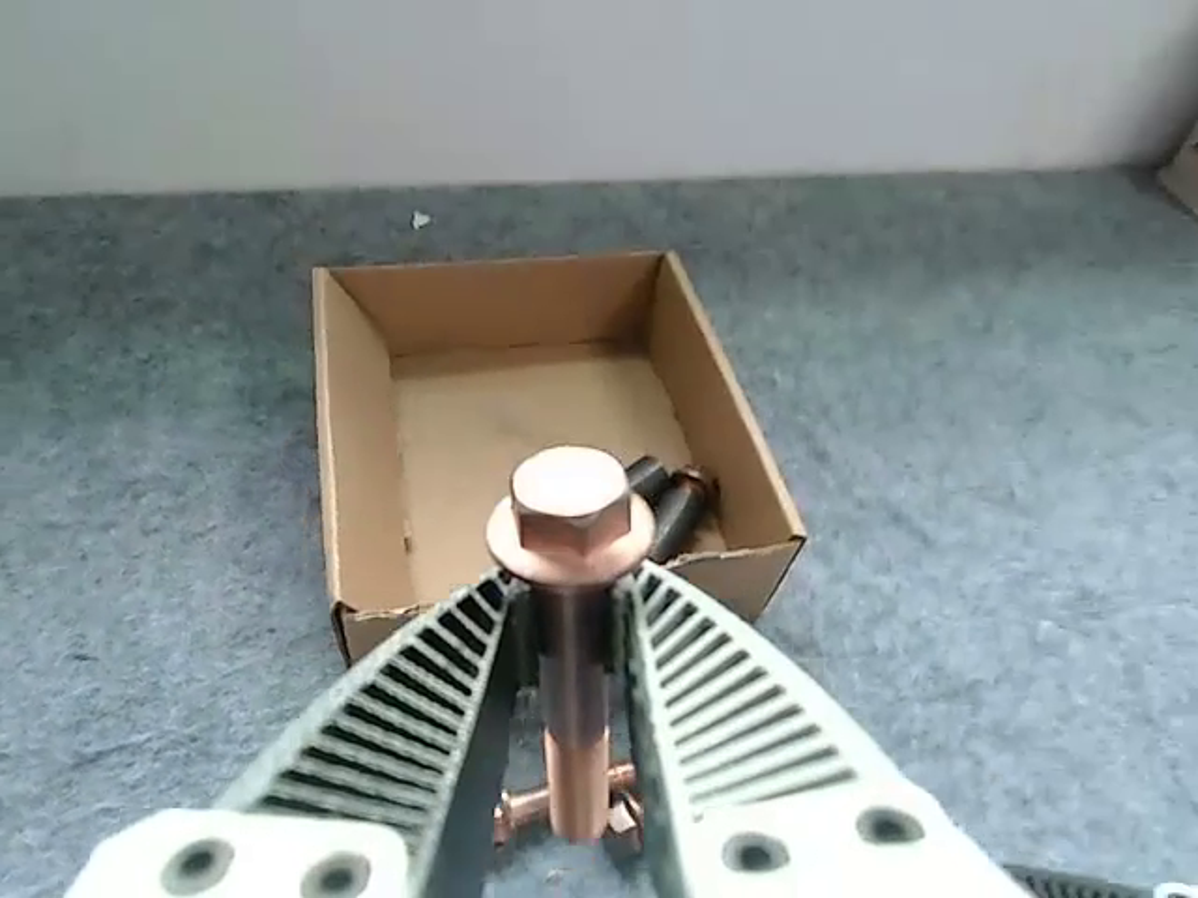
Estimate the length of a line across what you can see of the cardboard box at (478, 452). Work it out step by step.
True span ≈ 15.2 cm
Edge pixels: (321, 467), (757, 427)
Span in the image = √((757 - 321)² + (467 - 427)²) = 438 px
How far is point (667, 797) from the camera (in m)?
0.080
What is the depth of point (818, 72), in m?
0.468
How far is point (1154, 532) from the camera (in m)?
0.369
